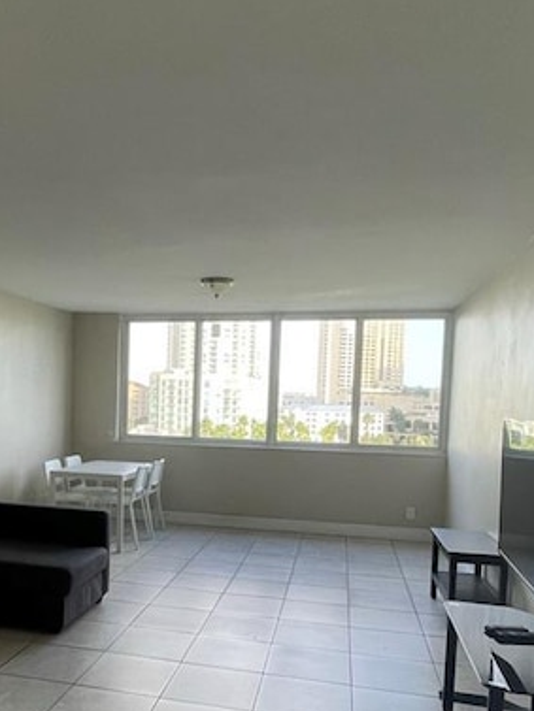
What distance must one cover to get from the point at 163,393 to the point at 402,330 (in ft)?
8.84

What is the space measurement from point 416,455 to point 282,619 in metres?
3.22

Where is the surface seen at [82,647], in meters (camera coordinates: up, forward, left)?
(-1.70, 3.38, 1.07)

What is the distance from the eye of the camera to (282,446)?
724 centimetres

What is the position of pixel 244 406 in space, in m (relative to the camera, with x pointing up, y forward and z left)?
(-0.63, 7.38, 0.32)

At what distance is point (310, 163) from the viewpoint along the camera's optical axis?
9.28ft

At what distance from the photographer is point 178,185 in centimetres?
301

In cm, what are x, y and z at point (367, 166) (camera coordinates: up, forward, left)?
(74, 291, -37)

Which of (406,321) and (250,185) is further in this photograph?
(406,321)

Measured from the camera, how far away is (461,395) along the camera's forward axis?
633 cm

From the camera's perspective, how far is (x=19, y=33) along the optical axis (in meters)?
1.75

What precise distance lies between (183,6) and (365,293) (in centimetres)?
452

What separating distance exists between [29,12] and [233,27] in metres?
0.52

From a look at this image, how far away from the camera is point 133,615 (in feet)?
13.2

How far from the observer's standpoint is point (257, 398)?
7.36 metres

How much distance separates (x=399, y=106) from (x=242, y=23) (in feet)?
2.41

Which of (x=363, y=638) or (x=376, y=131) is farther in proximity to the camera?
(x=363, y=638)

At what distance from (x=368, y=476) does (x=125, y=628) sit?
3.85m

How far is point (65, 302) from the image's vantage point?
6.64 m

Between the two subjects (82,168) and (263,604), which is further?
(263,604)

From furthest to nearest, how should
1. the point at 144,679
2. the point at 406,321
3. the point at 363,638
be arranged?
the point at 406,321, the point at 363,638, the point at 144,679

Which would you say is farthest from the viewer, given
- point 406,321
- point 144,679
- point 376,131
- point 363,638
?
point 406,321

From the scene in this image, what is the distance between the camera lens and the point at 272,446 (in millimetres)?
7250
